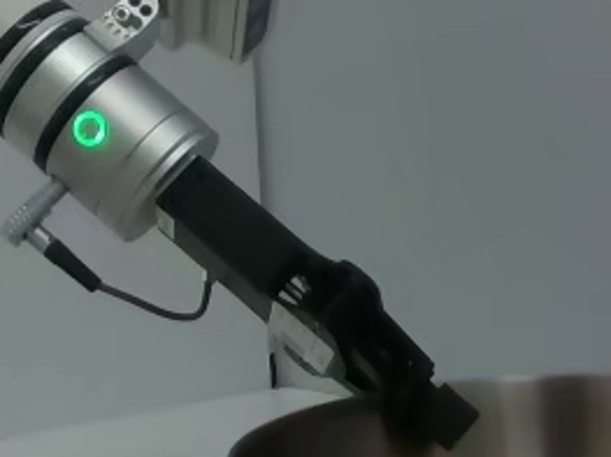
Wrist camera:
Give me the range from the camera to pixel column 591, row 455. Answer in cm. 54.7 centimeters
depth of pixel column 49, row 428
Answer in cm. 96.2 centimeters
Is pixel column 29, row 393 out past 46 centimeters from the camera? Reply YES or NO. YES
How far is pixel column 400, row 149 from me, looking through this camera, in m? 0.941 meters
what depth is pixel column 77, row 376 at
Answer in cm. 97.5 centimeters
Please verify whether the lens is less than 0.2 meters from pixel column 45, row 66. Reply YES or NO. NO
